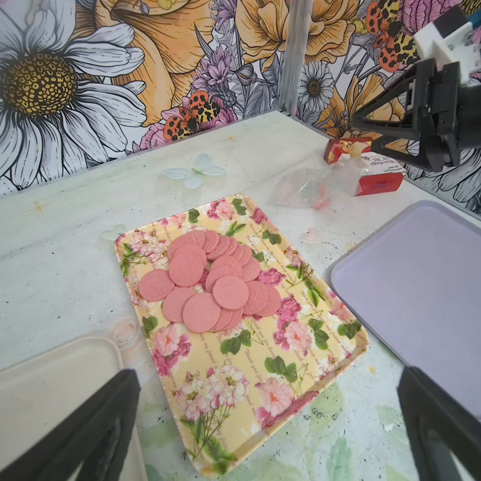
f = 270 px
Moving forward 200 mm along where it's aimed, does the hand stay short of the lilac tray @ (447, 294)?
yep
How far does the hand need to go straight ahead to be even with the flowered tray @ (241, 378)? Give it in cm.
12
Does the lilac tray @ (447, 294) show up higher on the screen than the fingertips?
yep
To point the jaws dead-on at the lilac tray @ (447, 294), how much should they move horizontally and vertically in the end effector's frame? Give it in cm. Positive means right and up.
25, -16
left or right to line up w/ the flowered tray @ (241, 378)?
left
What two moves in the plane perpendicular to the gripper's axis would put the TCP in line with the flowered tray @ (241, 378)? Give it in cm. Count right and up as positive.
-3, -17
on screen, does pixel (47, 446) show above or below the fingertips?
below
